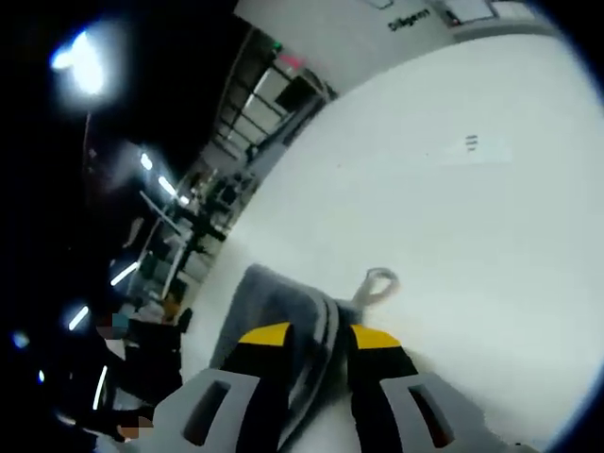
**Question:** Tell me the distance between point column 444, row 236 and point column 406, row 173. Answer in mm. Number only.
**Answer:** 92

**Question:** Depth reading at point column 426, row 283, in mm? Number only.
**Answer:** 114

**Question:** At what distance from the camera does point column 258, row 386 appear, in mm? Number only.
**Answer:** 54

